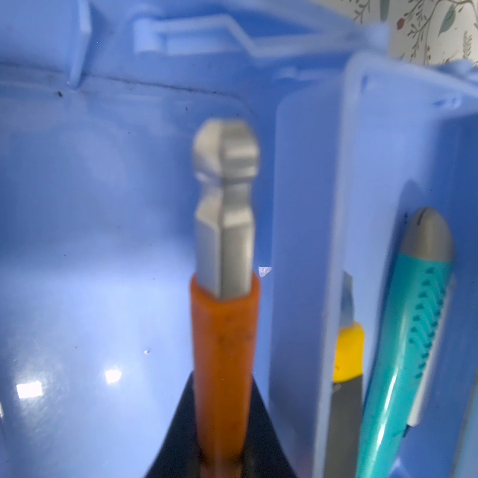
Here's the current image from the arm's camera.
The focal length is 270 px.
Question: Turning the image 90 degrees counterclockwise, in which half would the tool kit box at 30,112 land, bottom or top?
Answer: bottom

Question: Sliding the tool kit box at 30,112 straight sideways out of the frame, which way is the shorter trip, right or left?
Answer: left

